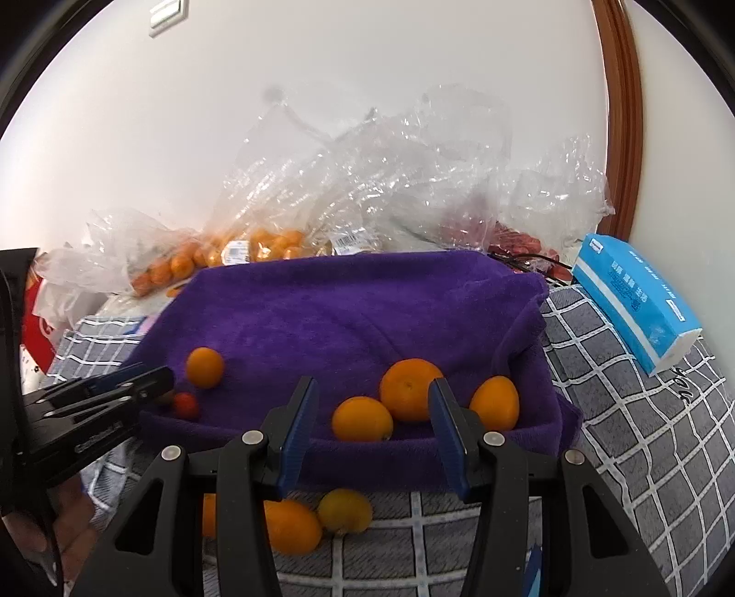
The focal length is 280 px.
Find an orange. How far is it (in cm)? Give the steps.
Pixel: (364, 419)
Opposite edges: (331, 419), (392, 419)
Apparent size = 392 − 331 = 61 px
Real size ≈ 3.4 cm
Depth = focal length × real size ÷ apparent size = 280 × 3.4 ÷ 61 = 15.6 cm
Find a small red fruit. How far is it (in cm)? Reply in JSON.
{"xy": [184, 403], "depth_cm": 16.4}
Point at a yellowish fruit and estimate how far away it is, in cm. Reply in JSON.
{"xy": [344, 511], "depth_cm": 11.3}
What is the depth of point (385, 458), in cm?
12.5
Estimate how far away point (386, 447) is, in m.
0.13
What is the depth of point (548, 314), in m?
0.24
